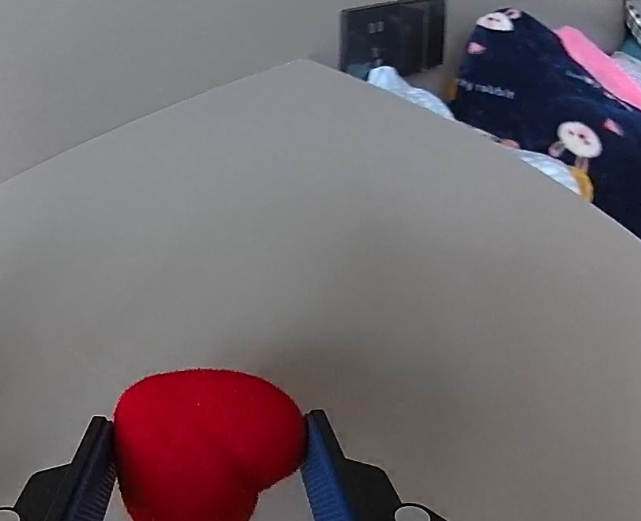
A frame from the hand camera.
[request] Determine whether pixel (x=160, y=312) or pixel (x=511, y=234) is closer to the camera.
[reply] pixel (x=160, y=312)
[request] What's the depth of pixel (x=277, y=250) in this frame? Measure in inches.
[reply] 8.9 in
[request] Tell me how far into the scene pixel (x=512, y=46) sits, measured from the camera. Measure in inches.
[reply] 17.9 in
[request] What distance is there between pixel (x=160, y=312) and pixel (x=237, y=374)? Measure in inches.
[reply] 3.5 in
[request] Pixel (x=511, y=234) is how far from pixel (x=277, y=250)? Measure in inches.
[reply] 5.0 in
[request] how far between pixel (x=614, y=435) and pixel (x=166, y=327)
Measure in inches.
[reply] 7.7 in
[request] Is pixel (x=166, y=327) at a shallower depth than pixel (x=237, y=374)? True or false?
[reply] false
